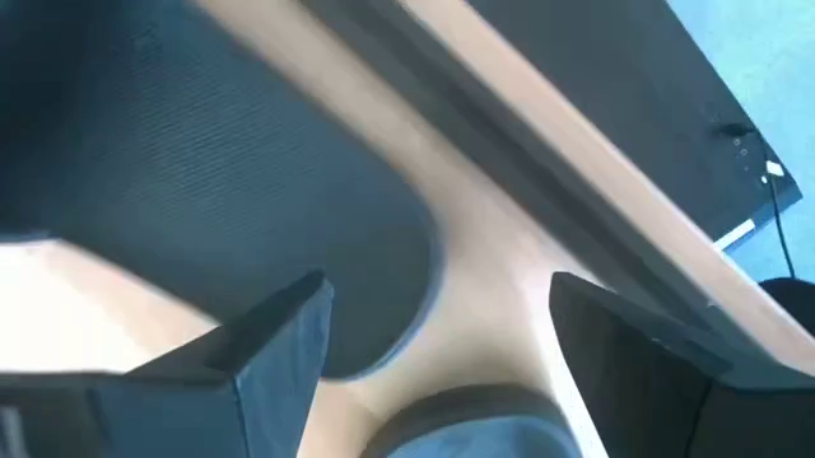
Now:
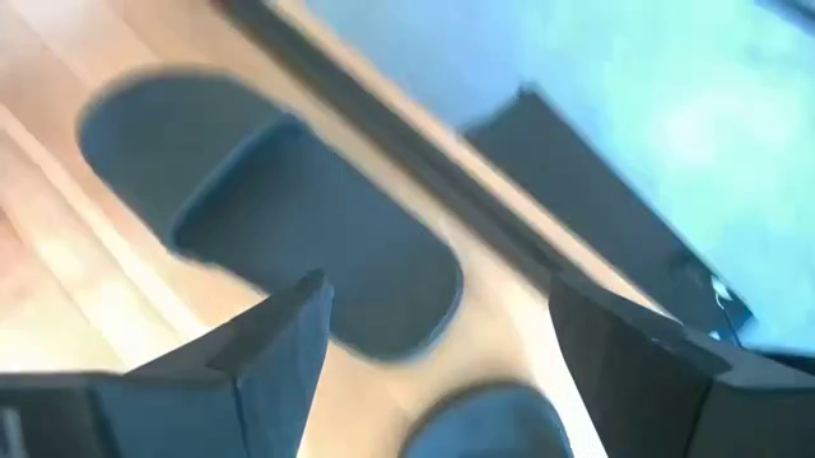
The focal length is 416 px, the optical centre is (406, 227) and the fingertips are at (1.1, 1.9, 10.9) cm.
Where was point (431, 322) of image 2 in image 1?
[409, 313]
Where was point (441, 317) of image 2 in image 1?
[419, 305]
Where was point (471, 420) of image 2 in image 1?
[456, 429]
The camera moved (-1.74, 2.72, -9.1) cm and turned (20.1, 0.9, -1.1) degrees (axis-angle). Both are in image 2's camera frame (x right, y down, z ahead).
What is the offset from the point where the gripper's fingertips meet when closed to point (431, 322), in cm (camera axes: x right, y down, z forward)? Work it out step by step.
Same point in image 1: (409, 313)
Lens distortion: small
Without the rotation = (409, 313) rotated by (-20.1, -0.9, 1.1) degrees = (399, 485)
Disparity in y = 485 - 322 = 163 px
Pixels from centre = 485 - 227 = 258 px
Depth = (focal length · move down - pixels from centre · move ahead) / disparity = (416 · 2.72 - 258 · (-9.1)) / 163 = (1131.52 - (-2347.8)) / 163 = 3479.32 / 163 = 21.3 cm
Right of the camera = (x - centre x) · depth / focal length = (431 - 406) · 21.3 / 416 = 1.3 cm
Down from the camera = (y - centre y) · depth / focal length = (322 - 227) · 21.3 / 416 = 4.9 cm
Offset = (right, down, depth) - fingertips = (1.3, 4.9, 21.3) - (1.1, 1.9, 10.9) = (0.2, 3.0, 10.4) cm
Would the fingertips close on that exact spot? no
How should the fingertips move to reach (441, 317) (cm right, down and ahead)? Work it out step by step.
Same point in image 1: (419, 305)
Lens distortion: small
Without the rotation = (419, 305) rotated by (-20.1, -0.9, 1.1) degrees = (411, 474)
Disparity in y = 474 - 317 = 157 px
Pixels from centre = 474 - 227 = 247 px
Depth = (focal length · move down - pixels from centre · move ahead) / disparity = (416 · 2.72 - 247 · (-9.1)) / 157 = (1131.52 - (-2247.7)) / 157 = 3379.22 / 157 = 21.5 cm
Right of the camera = (x - centre x) · depth / focal length = (441 - 406) · 21.5 / 416 = 1.8 cm
Down from the camera = (y - centre y) · depth / focal length = (317 - 227) · 21.5 / 416 = 4.7 cm
Offset = (right, down, depth) - fingertips = (1.8, 4.7, 21.5) - (1.1, 1.9, 10.9) = (0.7, 2.8, 10.6) cm
Would the fingertips close on that exact spot? no
